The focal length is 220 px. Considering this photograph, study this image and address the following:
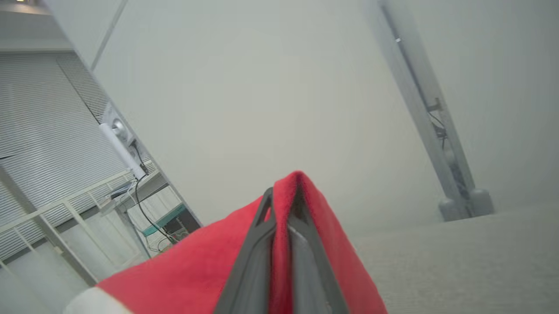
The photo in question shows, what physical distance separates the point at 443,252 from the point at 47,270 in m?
2.221

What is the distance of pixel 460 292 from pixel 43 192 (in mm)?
2185

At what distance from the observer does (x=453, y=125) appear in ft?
1.602

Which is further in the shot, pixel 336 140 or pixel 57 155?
pixel 57 155

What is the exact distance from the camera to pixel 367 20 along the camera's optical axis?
1.575 feet

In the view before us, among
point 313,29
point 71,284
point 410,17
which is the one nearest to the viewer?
point 410,17

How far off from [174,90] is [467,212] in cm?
97.1

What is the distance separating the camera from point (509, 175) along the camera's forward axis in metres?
0.475

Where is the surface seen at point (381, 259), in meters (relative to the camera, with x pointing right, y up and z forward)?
(0.168, -0.169, 0.345)

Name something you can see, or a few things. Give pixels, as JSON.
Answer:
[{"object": "red cloth", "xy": [197, 270]}]

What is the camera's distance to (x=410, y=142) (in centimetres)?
53.4

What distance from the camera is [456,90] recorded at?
46.1cm

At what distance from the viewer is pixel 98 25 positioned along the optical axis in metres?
0.759

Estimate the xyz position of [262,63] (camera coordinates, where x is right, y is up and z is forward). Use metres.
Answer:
(-0.046, 0.263, 0.612)

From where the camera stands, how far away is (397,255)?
1.100 ft

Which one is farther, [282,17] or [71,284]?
[71,284]

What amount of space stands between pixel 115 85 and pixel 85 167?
1.158m

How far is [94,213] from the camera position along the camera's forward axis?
5.394ft
